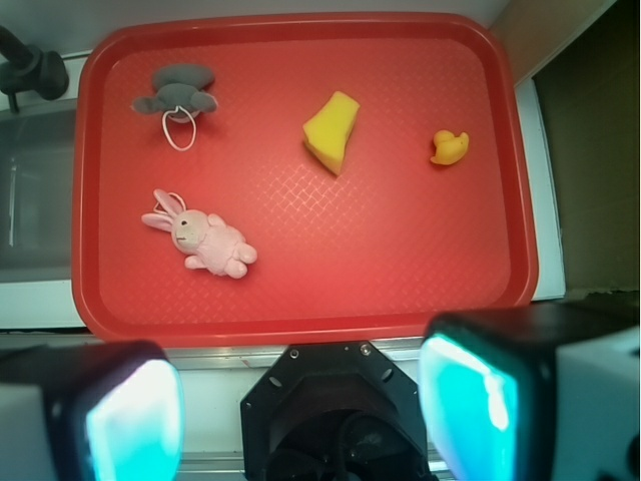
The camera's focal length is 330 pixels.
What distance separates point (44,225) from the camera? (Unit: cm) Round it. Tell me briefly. It's roughly 30 cm from the lens.
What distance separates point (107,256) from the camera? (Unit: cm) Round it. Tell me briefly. It's roughly 29 cm from the lens.
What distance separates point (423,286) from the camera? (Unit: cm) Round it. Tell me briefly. It's roughly 29 cm from the lens.
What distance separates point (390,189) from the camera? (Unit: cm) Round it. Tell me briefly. It's roughly 30 cm from the lens.
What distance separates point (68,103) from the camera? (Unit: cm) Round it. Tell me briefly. It's roughly 31 cm from the lens.
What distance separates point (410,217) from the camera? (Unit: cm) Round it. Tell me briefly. It's roughly 30 cm from the lens.
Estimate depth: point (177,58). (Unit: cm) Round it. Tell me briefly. I'd estimate 31 cm.
